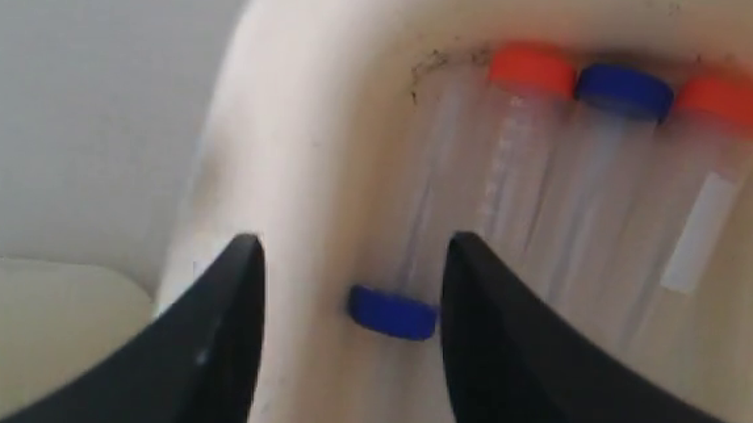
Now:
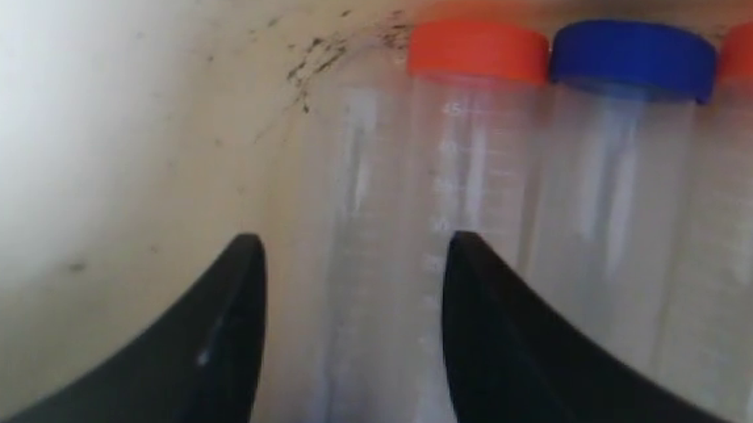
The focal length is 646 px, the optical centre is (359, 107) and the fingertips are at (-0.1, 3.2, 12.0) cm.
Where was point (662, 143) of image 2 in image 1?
[634, 145]
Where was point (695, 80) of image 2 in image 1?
[659, 109]
